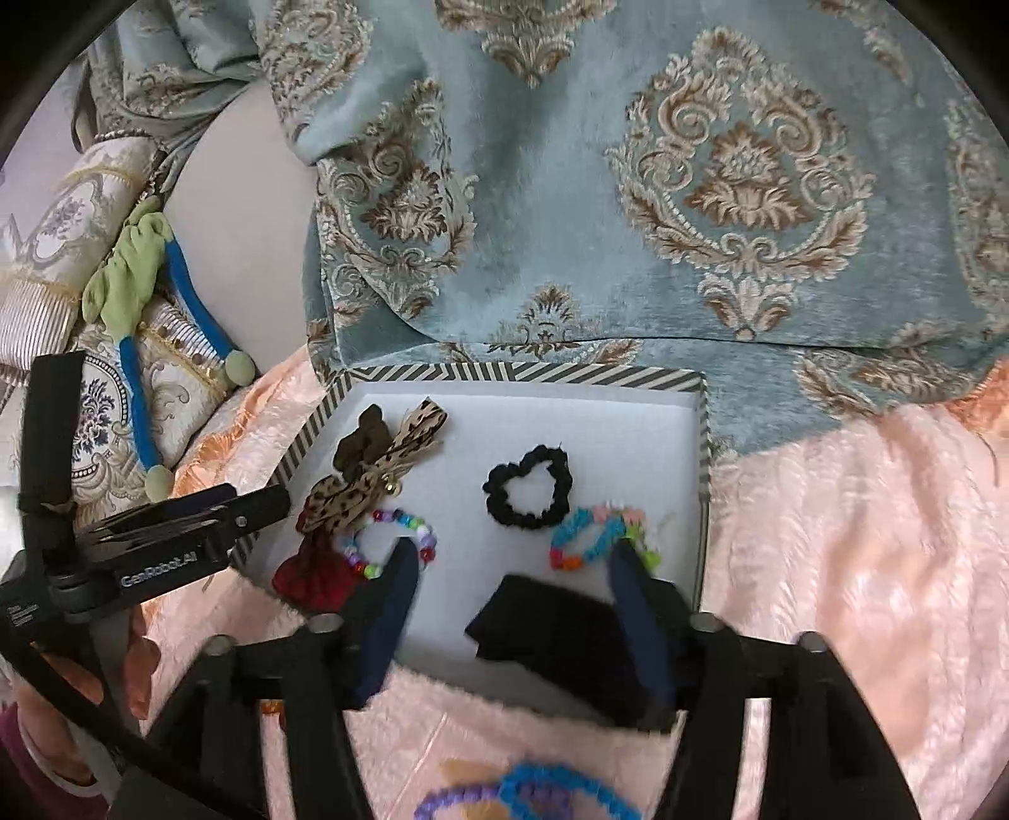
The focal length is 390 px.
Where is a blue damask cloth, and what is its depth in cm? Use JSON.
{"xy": [762, 195], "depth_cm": 19.6}
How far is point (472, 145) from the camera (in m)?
0.239
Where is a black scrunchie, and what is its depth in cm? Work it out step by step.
Position in the image: (502, 474)
Edge pixels: (487, 499), (572, 479)
Apparent span = √((572 − 487)² + (499 − 479)²) = 87 px
True span ≈ 5.9 cm
Depth = focal length × true span ÷ apparent span = 390 × 5.9 ÷ 87 = 26.4 cm
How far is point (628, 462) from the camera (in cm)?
25.4
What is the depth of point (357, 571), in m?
0.248
